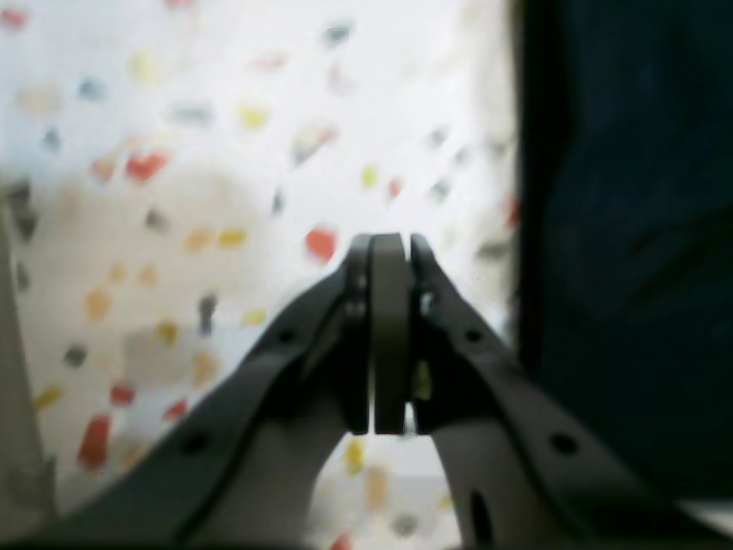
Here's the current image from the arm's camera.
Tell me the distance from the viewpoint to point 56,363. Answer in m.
0.169 meters
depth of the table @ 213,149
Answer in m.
0.164 meters
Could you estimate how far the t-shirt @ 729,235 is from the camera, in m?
0.159 meters
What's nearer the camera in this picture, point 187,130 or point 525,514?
point 525,514
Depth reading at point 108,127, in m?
0.163 meters
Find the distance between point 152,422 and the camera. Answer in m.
0.175 meters
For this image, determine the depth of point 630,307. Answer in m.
0.165 meters
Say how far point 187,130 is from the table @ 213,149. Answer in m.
0.011 meters
